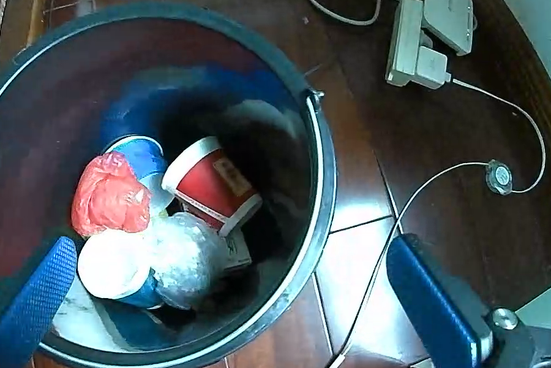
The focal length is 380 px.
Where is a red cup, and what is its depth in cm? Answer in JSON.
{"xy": [203, 178], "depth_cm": 34.3}
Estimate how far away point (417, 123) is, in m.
0.480
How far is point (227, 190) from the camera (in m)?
0.342
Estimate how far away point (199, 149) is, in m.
0.350
